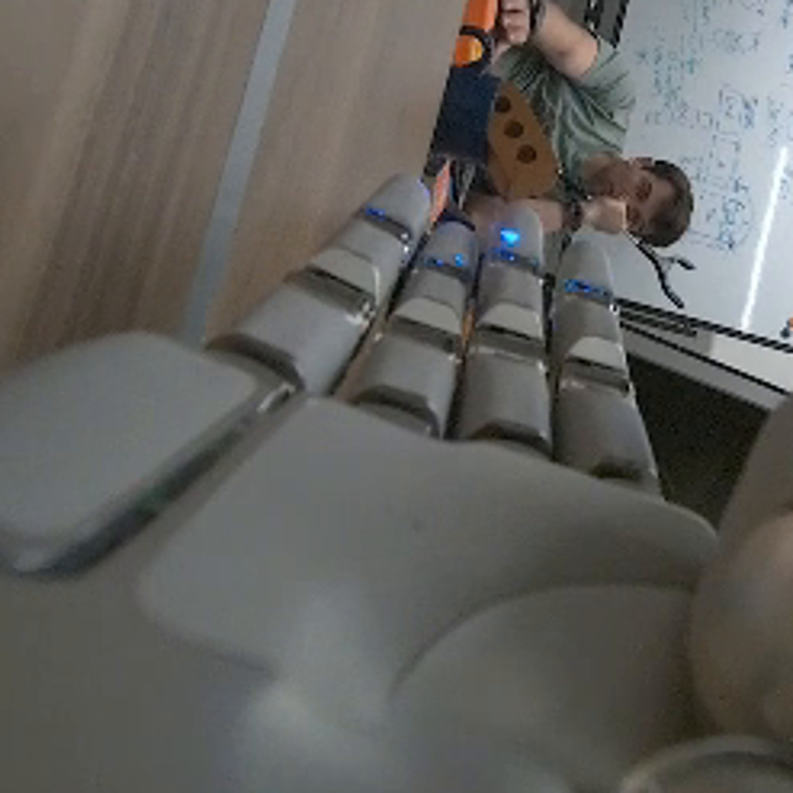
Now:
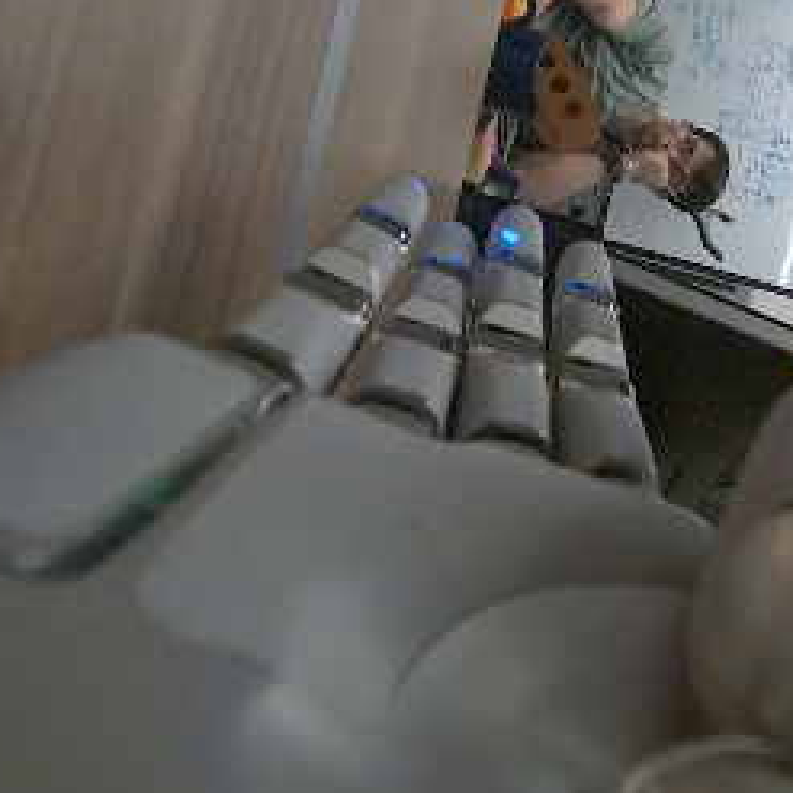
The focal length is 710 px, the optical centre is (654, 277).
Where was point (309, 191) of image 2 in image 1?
[227, 234]
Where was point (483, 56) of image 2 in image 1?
[432, 97]
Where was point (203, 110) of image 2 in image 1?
[88, 157]
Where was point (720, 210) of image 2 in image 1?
[681, 256]
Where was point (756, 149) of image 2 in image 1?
[716, 194]
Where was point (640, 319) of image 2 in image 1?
hidden
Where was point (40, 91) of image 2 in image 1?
out of view
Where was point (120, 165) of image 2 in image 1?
out of view
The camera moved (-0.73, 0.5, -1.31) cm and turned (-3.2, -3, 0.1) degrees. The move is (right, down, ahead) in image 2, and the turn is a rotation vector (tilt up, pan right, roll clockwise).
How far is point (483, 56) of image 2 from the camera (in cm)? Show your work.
Match in image 1: (432, 97)
Lens distortion: small, but non-square pixels can throw off triangulation
Estimated depth ≈ 48.5 cm
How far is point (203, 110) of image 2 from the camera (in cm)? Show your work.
Match in image 1: (88, 157)
Lens distortion: small, but non-square pixels can throw off triangulation
Estimated depth ≈ 18.9 cm
